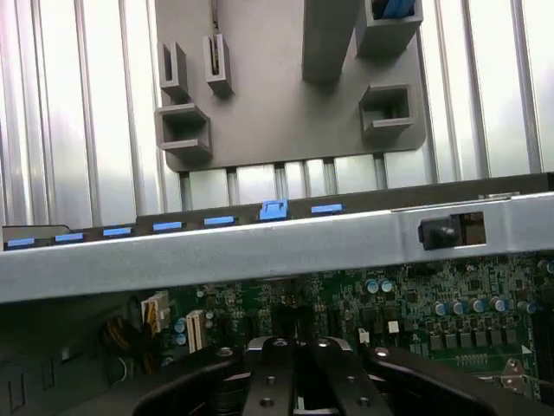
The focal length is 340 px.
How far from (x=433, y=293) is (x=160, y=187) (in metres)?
0.227

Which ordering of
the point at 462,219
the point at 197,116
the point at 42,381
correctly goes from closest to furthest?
the point at 462,219 → the point at 42,381 → the point at 197,116

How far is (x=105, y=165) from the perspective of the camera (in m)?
0.285

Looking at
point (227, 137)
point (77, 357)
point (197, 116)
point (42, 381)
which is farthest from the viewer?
point (227, 137)

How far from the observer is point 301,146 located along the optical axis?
0.890 ft

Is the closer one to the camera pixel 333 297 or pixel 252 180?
pixel 333 297

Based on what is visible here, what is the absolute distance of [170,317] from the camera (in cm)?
26.0

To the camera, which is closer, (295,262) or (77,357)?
(295,262)

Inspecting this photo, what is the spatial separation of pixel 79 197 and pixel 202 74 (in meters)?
0.146

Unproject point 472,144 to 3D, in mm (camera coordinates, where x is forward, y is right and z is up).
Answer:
(266, 154, 53)

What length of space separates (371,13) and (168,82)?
154mm

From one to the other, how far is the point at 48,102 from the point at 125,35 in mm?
88

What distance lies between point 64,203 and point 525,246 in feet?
1.032

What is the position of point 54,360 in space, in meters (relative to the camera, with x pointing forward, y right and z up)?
(0.166, -0.109, -0.073)

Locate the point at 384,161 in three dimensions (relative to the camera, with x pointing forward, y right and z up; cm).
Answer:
(27.0, 8.6, 4.0)

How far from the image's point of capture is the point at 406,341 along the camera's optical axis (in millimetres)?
245

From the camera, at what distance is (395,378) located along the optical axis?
9.4 cm

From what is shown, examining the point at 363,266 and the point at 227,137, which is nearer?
the point at 363,266

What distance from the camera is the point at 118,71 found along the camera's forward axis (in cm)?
28.7

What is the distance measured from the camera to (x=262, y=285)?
25.7 centimetres

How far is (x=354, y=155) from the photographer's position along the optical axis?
0.890 ft

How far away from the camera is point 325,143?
0.886 feet

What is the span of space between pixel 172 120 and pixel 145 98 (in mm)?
56
